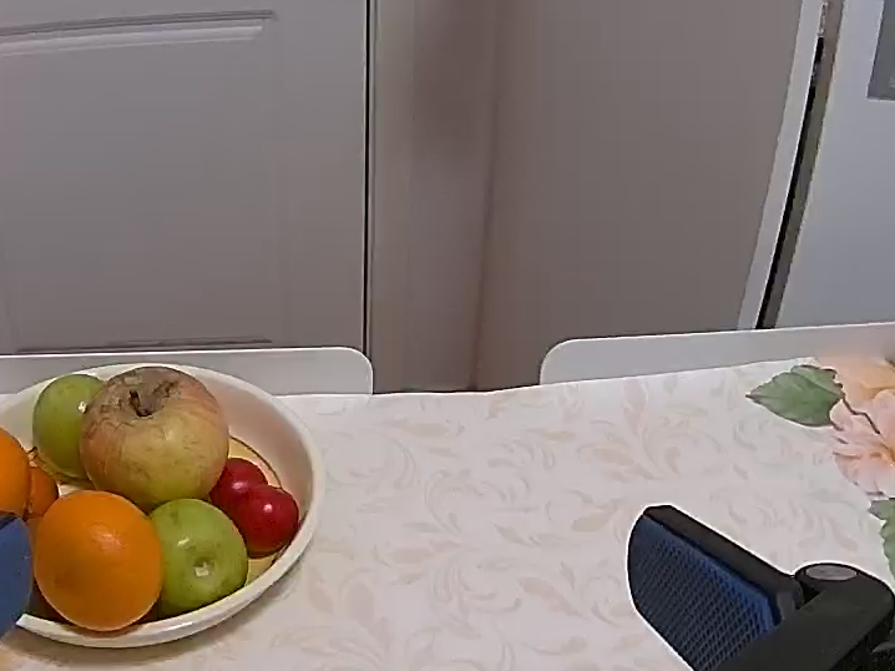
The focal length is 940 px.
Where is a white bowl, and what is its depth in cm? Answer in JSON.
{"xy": [262, 419], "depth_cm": 51.1}
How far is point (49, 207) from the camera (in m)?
1.43
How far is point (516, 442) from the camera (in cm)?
53.2
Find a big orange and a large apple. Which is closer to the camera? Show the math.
Big orange: at (95, 548), depth ≈ 35.4 cm
Large apple: at (151, 435), depth ≈ 41.9 cm
Compare the depths: 35.4 < 41.9
Answer: big orange
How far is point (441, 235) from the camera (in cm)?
150.1
